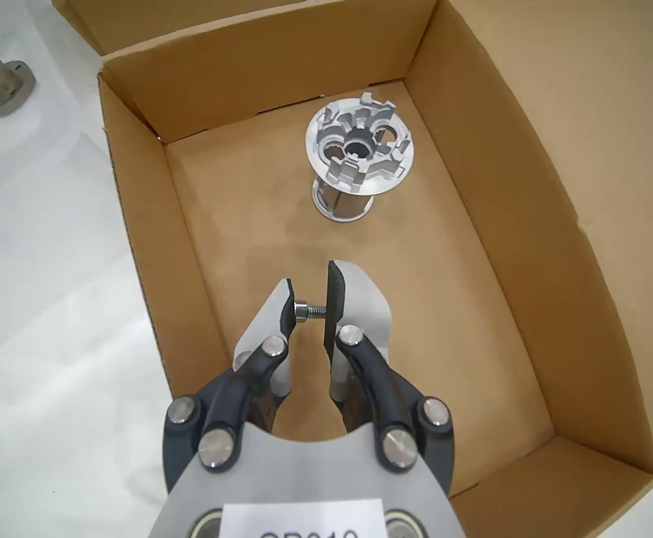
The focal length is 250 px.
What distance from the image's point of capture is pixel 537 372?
6.34 inches

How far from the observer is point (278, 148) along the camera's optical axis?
190 mm

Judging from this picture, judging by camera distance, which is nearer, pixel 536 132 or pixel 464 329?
pixel 536 132

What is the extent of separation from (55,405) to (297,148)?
24.3 centimetres

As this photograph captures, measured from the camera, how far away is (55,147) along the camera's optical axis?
0.181 meters

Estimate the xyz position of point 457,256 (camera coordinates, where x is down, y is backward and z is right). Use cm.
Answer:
(-0.6, -17.6, 9.9)

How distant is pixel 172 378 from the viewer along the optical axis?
0.336ft

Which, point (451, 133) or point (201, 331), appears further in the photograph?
point (451, 133)

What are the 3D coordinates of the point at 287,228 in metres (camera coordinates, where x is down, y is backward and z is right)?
(-0.026, -0.176, -0.024)

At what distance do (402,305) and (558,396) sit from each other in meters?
0.117

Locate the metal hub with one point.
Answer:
[357,154]

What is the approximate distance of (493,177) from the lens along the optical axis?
0.495ft

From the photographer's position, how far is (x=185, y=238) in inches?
6.40

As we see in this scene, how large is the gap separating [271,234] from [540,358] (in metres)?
0.202

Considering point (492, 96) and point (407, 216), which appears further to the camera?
point (407, 216)

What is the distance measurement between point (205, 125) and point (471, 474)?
0.303m

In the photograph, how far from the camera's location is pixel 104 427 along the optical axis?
0.148 meters

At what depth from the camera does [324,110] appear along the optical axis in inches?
4.96
